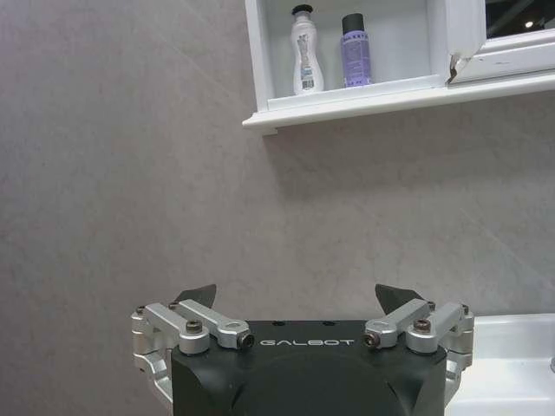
the spot at pixel (356, 137) vs the spot at pixel (42, 172), which is further away
Answer in a sentence.
=> Of the spot at pixel (356, 137) and the spot at pixel (42, 172), the one farther from the camera is the spot at pixel (42, 172).
How far from the camera would you say the spot at pixel (62, 29) is? Report lengths in cm. Answer in a sentence.
=> From the viewpoint of this photo, the spot at pixel (62, 29) is 68.5 cm away.
Length of the straight line joining the spot at pixel (176, 217) and the spot at pixel (62, 29)? Report lengths in cm. Answer in a sentence.
=> The spot at pixel (62, 29) lies at a distance from the spot at pixel (176, 217) of about 44.6 cm.
Can you tell how far the spot at pixel (260, 173) is from the camera? Report lengths in cm. Answer in a sentence.
=> Seen from the camera, the spot at pixel (260, 173) lies at a depth of 65.1 cm.
Range to the spot at pixel (176, 217)? Report lengths in cm. Tell me briefly.
=> The spot at pixel (176, 217) sits 69.6 cm from the camera.
